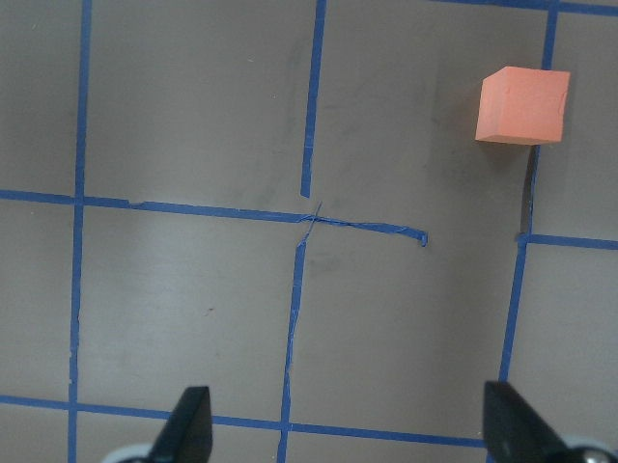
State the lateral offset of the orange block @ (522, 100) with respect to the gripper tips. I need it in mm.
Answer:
179 right
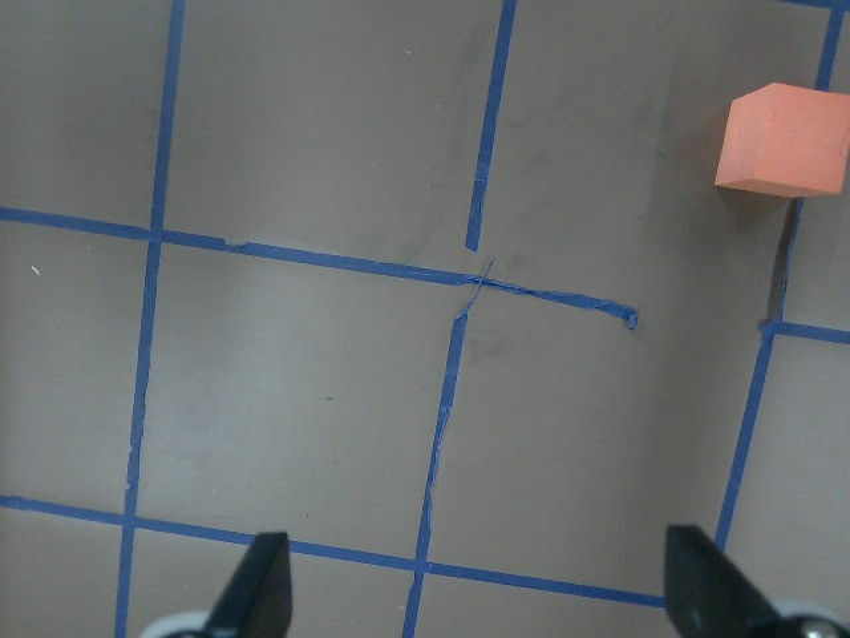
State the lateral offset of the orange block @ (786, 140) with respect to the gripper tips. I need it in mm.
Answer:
220 right
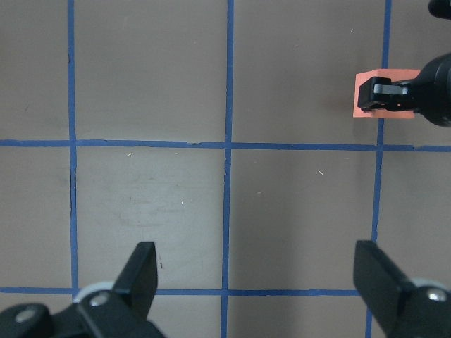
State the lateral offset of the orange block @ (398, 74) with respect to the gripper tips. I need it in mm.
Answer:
205 right
